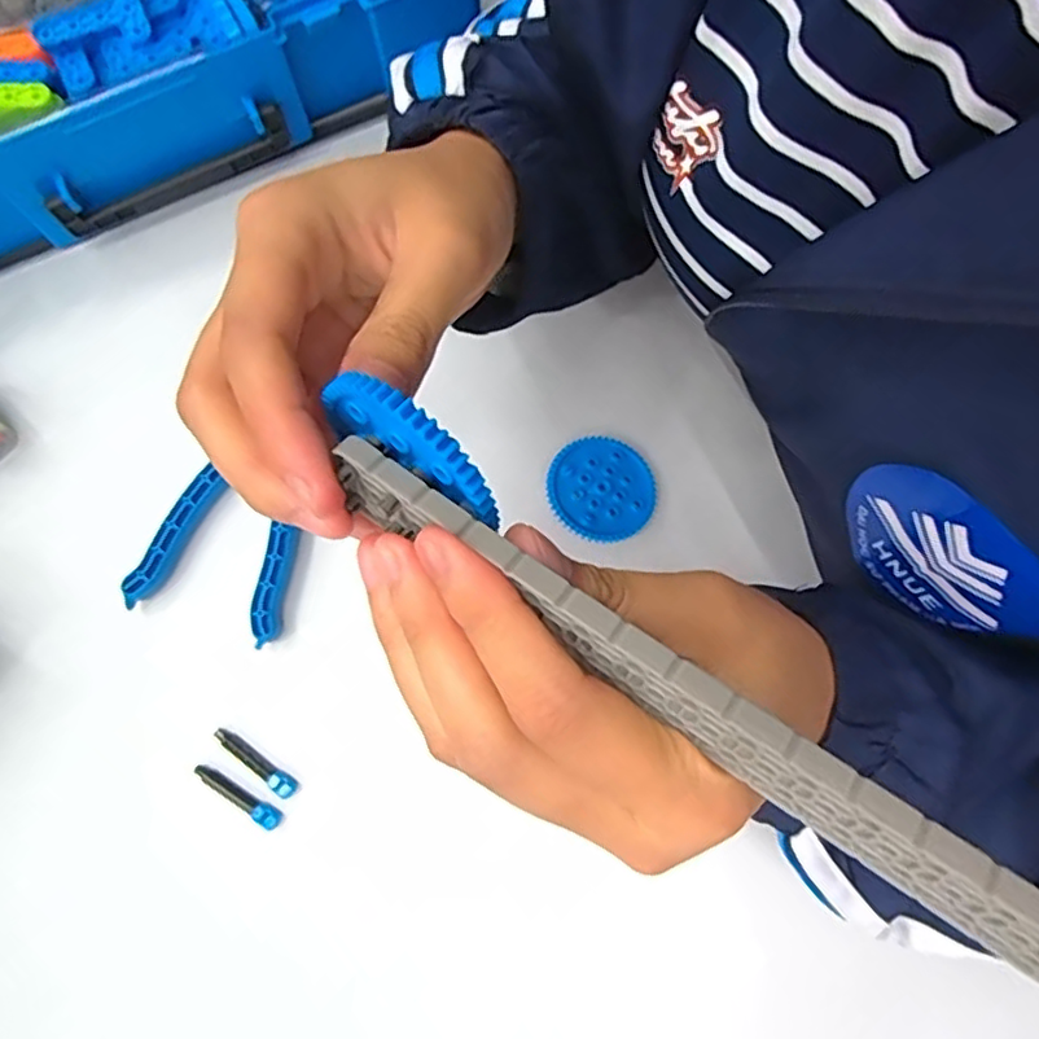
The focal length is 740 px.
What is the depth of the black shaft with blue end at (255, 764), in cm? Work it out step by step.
Endpoints: (215, 731), (295, 794)
Physical span ≈ 4.4 cm
Span in pixels = √((295 - 215)² + (794 - 731)²) = 102 px
Depth = focal length · physical span / span in pixels = 740 · 4.4 / 102 = 31.9 cm
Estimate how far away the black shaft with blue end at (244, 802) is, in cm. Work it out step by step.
Endpoints: (197, 765), (279, 825)
Physical span ≈ 4.3 cm
Span in pixels = √((279 - 197)² + (825 - 765)²) = 102 px
Depth = focal length · physical span / span in pixels = 740 · 4.3 / 102 = 31.2 cm
